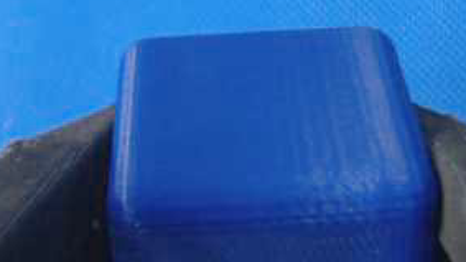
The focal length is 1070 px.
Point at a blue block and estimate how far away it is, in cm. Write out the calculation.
Position in the image: (275, 185)
Edges: (110, 226), (434, 208)
Size in pixels = sqrt((434 - 110)^2 + (226 - 208)^2) = 324 px
Actual size: about 3.4 cm
Depth = focal length * actual size / size in pixels = 1070 * 3.4 / 324 = 11.2 cm
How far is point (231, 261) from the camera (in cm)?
11.0
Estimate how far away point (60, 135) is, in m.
0.14
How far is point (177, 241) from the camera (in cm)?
10.9
